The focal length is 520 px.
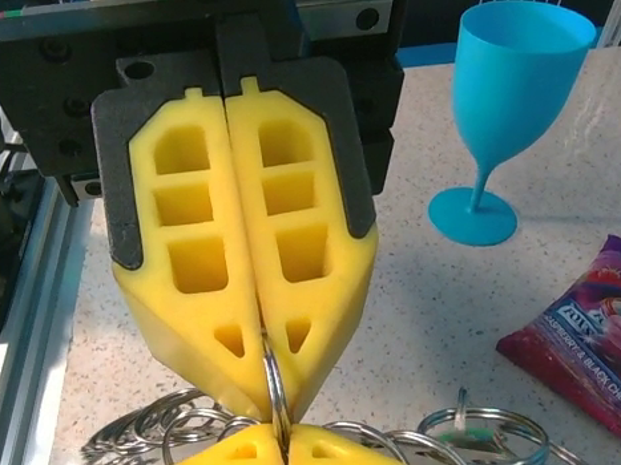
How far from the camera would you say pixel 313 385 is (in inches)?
3.77

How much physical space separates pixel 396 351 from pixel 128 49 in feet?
0.97

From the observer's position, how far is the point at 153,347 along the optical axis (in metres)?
0.10

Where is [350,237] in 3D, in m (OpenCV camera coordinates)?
(0.008, 0.001, 0.102)

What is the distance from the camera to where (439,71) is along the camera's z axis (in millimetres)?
658

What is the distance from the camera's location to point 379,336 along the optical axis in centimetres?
37.3

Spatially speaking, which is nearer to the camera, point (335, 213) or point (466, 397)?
point (335, 213)

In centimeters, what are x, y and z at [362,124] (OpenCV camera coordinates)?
(1.5, -3.1, 15.4)

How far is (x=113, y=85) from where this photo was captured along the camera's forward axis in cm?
12.1

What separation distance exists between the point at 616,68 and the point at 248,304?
2.339 ft

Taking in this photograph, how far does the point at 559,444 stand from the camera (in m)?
0.32

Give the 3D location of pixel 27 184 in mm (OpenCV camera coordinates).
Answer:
(-271, -47, 484)

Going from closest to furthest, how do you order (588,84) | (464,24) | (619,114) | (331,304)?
(331,304) → (464,24) → (619,114) → (588,84)

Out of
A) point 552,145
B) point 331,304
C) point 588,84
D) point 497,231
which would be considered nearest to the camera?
point 331,304

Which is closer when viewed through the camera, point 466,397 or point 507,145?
point 466,397

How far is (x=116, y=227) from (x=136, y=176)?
0.01 metres

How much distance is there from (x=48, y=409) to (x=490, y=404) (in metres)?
0.29

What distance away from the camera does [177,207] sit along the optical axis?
0.10 meters

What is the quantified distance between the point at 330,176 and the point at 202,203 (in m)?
0.03

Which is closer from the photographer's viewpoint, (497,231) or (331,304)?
(331,304)

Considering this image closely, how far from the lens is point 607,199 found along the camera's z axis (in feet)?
1.57

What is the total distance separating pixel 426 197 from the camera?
0.48 m

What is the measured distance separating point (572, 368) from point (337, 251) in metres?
0.29
